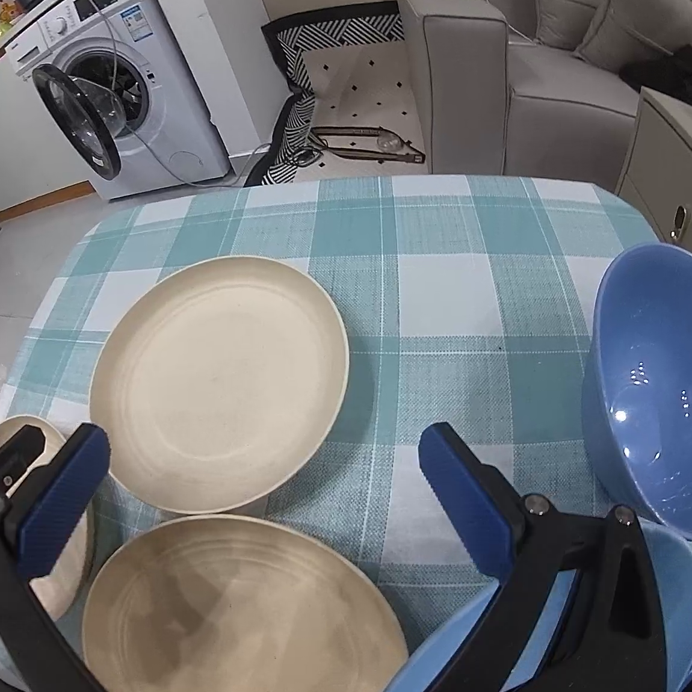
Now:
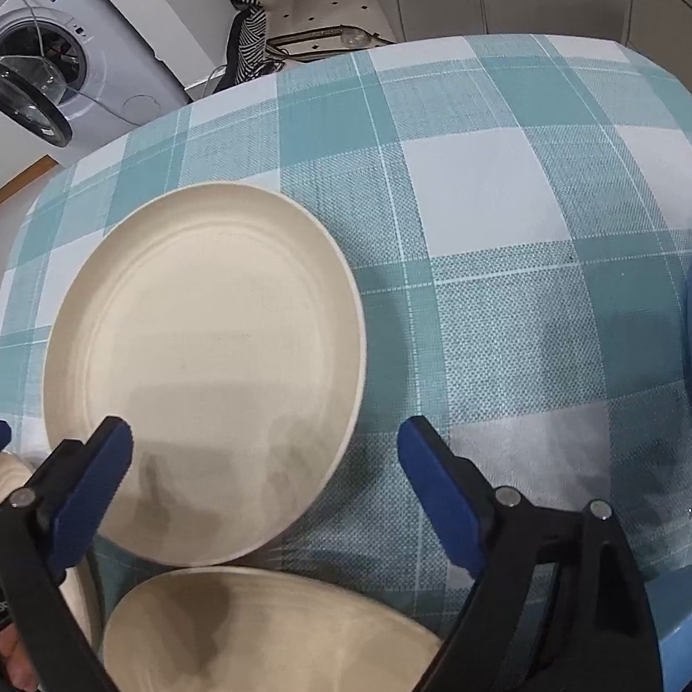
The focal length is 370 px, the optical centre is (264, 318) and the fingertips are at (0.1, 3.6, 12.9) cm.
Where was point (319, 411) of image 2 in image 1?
[306, 422]
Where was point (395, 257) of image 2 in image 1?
[377, 332]
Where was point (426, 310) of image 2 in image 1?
[391, 369]
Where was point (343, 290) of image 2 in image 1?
[339, 348]
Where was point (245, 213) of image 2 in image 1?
[279, 284]
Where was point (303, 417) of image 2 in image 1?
[294, 426]
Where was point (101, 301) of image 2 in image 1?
[155, 323]
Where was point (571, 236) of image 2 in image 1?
[504, 333]
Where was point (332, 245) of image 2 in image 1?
[338, 317]
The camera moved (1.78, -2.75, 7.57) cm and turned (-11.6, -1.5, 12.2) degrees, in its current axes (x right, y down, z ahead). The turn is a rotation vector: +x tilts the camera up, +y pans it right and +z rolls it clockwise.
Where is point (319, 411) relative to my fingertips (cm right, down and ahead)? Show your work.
Same point in image 1: (306, 422)
Lens distortion: small
With the camera's turn undone = (306, 422) rotated by (11.6, 1.5, -12.2) degrees = (327, 334)
Shift in y = 334 - 411 = -77 px
Pixels from centre = 334 - 318 = 16 px
Depth = (focal length × move down - pixels from centre × move ahead) / shift = (370 × (-2.75) - 16 × 7.57) / (-77) = (-1017.5 - 121.12) / (-77) = -1138.62 / (-77) = 14.8 cm
Right of the camera = (x - centre x) × depth / focal length = (319 - 264) × 14.8 / 370 = 2.2 cm
Down from the camera = (y - centre y) × depth / focal length = (411 - 318) × 14.8 / 370 = 3.7 cm
From the fingertips = (right, down, depth) - fingertips = (2.2, 3.7, 14.8) - (0.1, 3.6, 12.9) = (2.1, 0.1, 1.9) cm
Between the fingers? no
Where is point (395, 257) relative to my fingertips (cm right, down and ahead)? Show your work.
Same point in image 1: (377, 332)
Lens distortion: too large to triangulate
Depth by eye ≈ 15.9 cm
Right of the camera ≈ 5.9 cm
Down from the camera ≈ -2.8 cm
From the fingertips = (right, down, depth) - fingertips = (5.9, -2.8, 15.9) - (0.1, 3.6, 12.9) = (5.8, -6.4, 3.0) cm
Between the fingers? no
